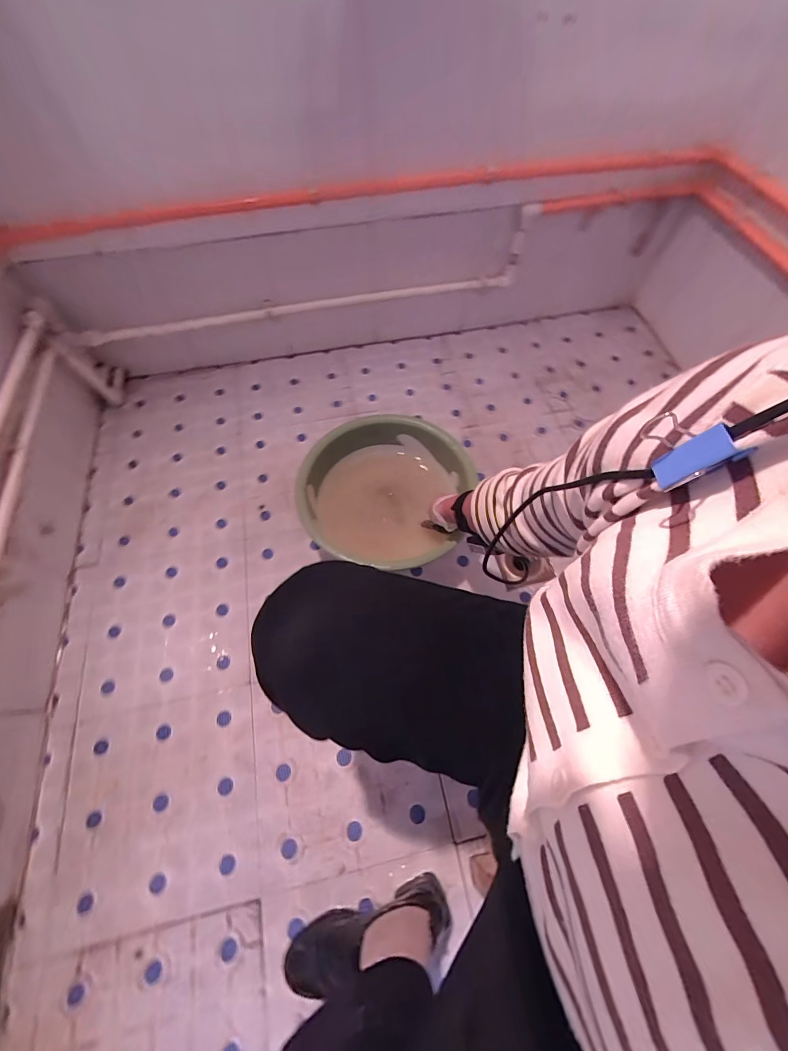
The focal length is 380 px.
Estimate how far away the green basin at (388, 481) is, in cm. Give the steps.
Endpoints: (295, 485), (476, 483)
True size ≈ 38.5 cm
Size in the image = √((476 - 295)² + (485 - 483)²) = 181 px
Distance from the camera = focal length × true size / size in the image = 380 × 38.5 / 181 = 80.8 cm
